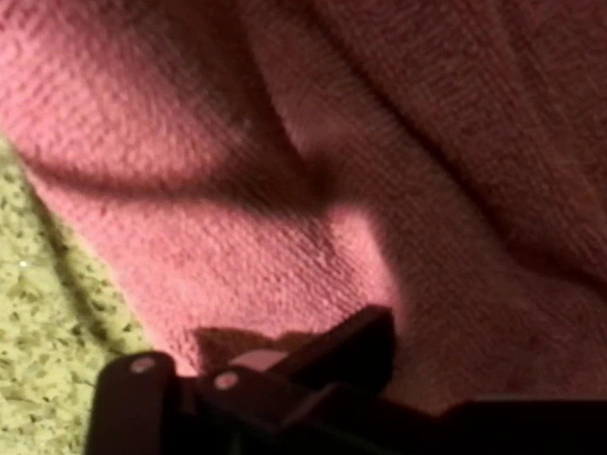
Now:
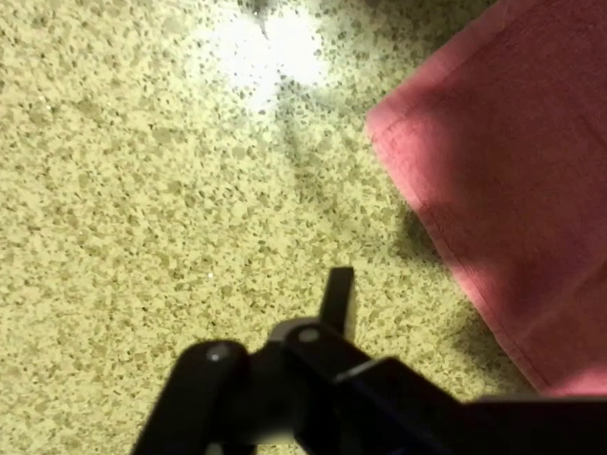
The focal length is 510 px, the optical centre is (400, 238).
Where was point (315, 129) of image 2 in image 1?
out of view
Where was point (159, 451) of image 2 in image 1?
on the gripper
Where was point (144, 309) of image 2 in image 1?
out of view
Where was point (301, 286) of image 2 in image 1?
out of view
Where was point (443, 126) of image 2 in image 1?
out of view
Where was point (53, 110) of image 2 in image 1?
out of view
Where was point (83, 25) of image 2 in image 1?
out of view
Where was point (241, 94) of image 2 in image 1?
out of view
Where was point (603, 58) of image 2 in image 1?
out of view
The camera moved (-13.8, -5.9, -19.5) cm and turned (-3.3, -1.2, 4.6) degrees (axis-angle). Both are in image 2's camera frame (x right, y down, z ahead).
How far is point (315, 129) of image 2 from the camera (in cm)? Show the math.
Match in image 1: out of view, so can't triangulate
Depth ≈ 28.4 cm
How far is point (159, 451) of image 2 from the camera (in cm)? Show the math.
Match in image 1: it moves with the camera, so can't triangulate
Depth ≈ 8.1 cm
